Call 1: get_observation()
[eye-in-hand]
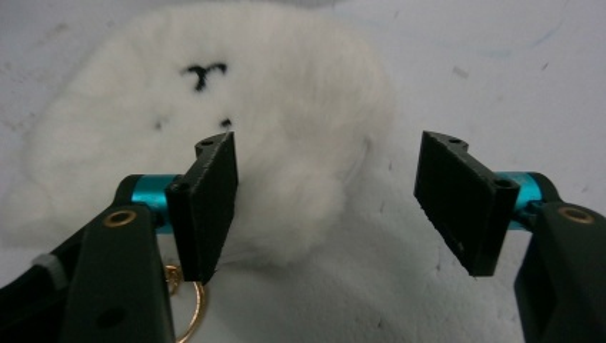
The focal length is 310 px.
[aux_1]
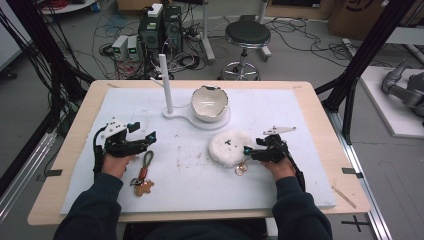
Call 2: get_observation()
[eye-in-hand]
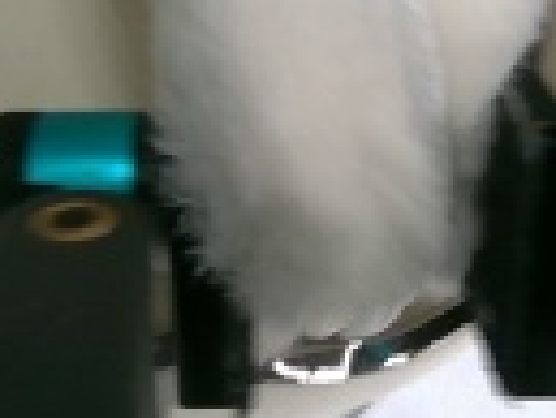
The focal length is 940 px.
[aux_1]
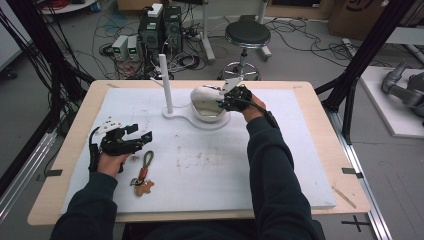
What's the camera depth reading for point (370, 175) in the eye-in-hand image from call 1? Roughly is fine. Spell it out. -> twelve centimetres
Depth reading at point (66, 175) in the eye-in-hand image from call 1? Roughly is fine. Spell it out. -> fourteen centimetres
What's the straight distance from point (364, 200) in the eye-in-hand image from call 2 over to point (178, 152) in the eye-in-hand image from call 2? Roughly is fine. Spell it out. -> two centimetres
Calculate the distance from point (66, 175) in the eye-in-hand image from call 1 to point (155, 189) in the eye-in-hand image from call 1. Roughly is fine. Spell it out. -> nine centimetres
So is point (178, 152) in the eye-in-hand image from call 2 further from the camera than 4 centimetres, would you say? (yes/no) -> yes
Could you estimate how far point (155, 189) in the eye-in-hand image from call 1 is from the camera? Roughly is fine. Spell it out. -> eight centimetres
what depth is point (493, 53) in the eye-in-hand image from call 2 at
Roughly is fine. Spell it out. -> nine centimetres
